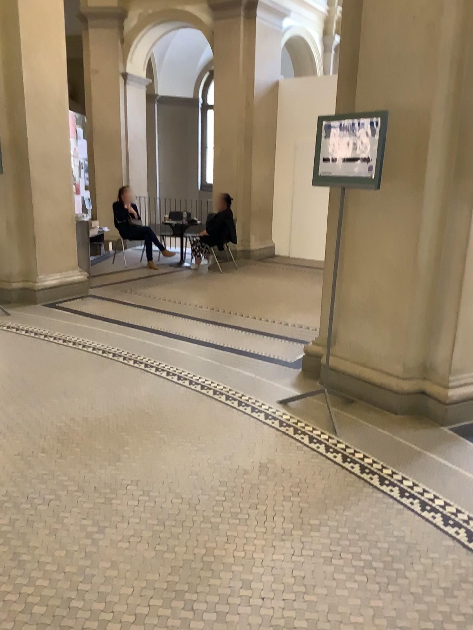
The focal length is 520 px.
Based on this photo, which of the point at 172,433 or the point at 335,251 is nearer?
the point at 172,433

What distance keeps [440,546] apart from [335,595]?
557 millimetres

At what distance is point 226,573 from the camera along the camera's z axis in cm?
199

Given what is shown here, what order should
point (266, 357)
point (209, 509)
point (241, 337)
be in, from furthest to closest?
point (241, 337), point (266, 357), point (209, 509)

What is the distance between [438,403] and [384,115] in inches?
70.3

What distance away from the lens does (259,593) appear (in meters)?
1.90

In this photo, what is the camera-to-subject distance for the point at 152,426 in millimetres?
3148

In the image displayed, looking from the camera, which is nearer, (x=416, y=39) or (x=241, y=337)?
(x=416, y=39)

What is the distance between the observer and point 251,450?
2.90 m

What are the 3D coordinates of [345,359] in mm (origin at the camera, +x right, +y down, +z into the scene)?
(764, 329, 3734)

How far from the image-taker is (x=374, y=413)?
11.1 ft

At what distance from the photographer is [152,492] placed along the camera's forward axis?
2.48 meters

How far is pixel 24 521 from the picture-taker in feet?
7.38

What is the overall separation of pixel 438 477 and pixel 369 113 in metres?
2.13

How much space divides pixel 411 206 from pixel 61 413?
2500mm

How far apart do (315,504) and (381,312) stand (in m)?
1.49

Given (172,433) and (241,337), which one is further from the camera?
(241,337)

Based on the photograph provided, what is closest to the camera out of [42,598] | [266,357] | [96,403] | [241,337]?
[42,598]

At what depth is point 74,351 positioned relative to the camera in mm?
4359

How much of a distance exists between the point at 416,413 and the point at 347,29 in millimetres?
2485

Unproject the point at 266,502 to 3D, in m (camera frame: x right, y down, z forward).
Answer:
(0.13, 0.88, 2.44)

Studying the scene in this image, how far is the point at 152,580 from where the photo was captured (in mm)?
1949

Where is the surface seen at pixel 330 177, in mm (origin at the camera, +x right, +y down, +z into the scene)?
(534, -785, 3029)
